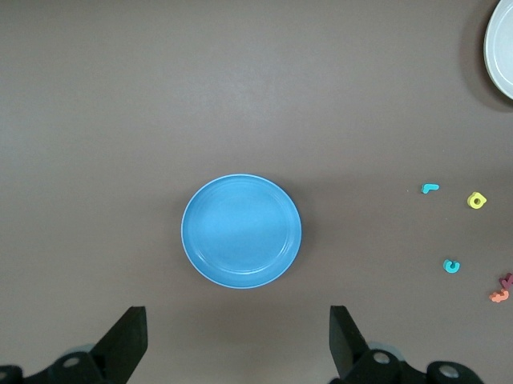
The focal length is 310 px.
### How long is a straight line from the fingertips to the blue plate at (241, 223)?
Something like 36.4 centimetres.

